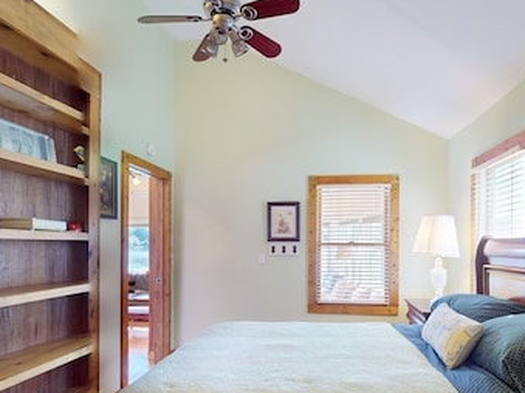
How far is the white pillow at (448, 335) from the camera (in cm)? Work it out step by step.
Endpoints: (476, 320), (447, 368)
True size ≈ 27.4 cm
Size in pixels = √((476 - 447)² + (368 - 320)²) = 56 px
Focal length ≈ 380 px
Depth = focal length · true size / size in pixels = 380 · 27.4 / 56 = 185.9 cm
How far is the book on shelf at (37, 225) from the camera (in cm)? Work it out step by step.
Endpoints: (0, 222), (67, 225)
True size ≈ 34.7 cm
Size in pixels = √((67 - 0)² + (225 - 222)²) = 67 px
Depth = focal length · true size / size in pixels = 380 · 34.7 / 67 = 196.8 cm
